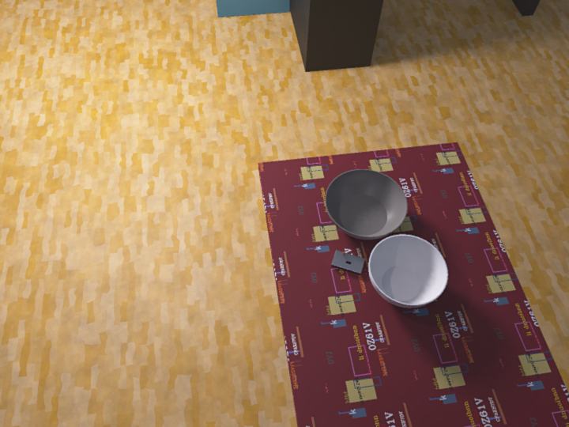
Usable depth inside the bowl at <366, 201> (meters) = 0.054
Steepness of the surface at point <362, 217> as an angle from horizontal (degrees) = 0
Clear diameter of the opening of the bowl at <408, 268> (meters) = 0.159
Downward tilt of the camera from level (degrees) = 57
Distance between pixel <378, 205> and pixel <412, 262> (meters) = 0.170
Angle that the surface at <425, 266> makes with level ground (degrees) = 55
